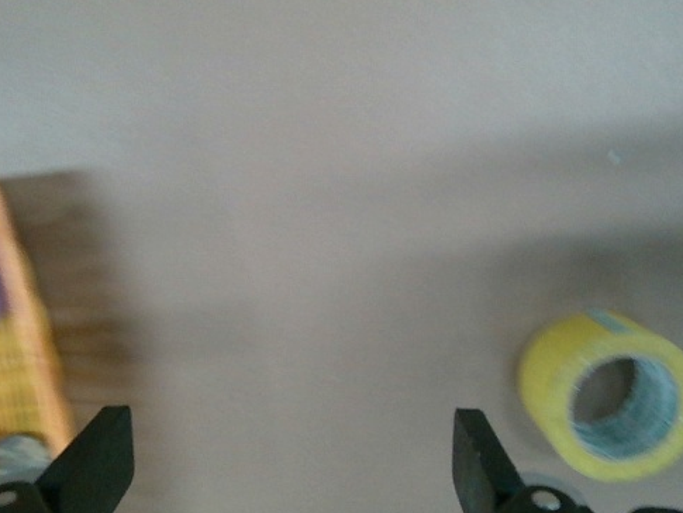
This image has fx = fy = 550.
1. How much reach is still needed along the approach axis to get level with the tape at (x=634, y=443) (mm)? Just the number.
208
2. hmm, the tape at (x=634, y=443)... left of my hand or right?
right
